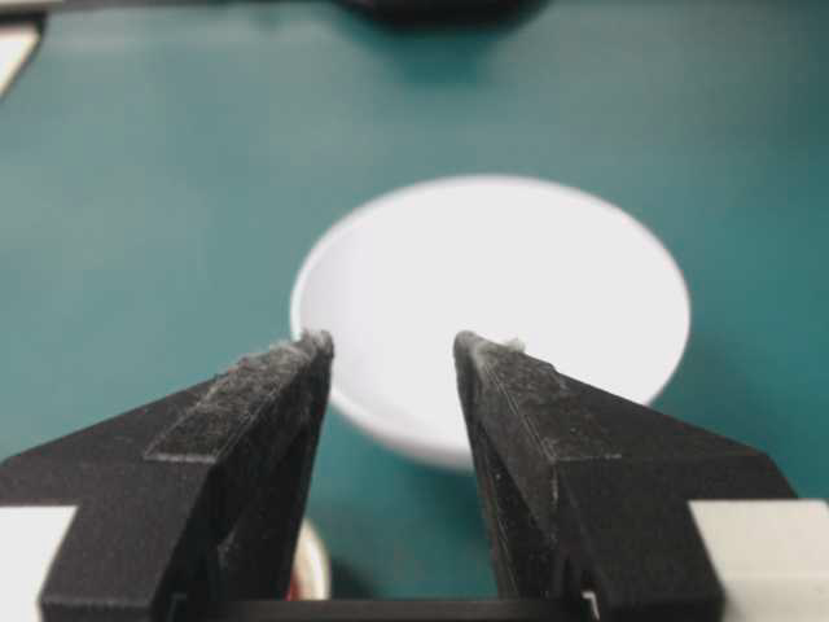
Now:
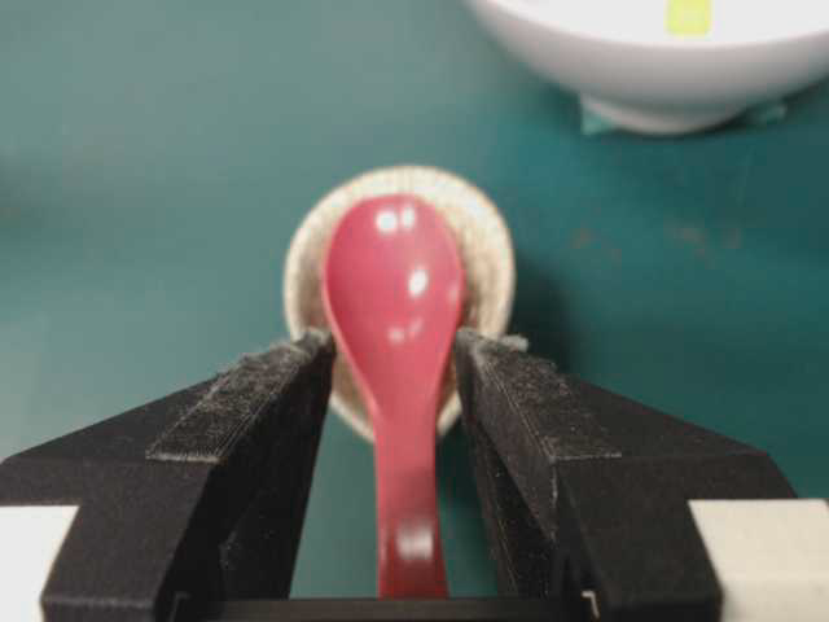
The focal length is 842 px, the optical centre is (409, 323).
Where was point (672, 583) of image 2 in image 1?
on the gripper
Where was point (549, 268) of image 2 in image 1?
[368, 590]
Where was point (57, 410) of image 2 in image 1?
out of view
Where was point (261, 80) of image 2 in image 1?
[161, 389]
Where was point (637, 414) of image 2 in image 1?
on the gripper
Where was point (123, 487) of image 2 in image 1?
on the gripper
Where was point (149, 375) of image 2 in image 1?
out of view
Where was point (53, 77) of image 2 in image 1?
out of view
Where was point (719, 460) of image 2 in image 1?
on the gripper
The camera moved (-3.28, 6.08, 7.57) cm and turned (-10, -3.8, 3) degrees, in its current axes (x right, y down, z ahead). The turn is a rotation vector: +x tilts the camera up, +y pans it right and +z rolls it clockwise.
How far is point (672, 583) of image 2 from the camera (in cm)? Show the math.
In image 1: it moves with the camera, so can't triangulate
Depth by eye: about 7.4 cm
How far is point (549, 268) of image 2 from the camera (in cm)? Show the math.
In image 1: (368, 590)
Lens distortion: small
Without the rotation = (368, 590) rotated by (10, 3.8, -3) degrees = (434, 435)
Disparity in y = 435 - 268 = 167 px
Pixels from centre = 435 - 323 = 112 px
Depth = (focal length * move down - pixels from centre * move ahead) / disparity = (842 * 6.08 - 112 * 7.57) / 167 = (5119.36 - 847.84) / 167 = 4271.52 / 167 = 25.6 cm
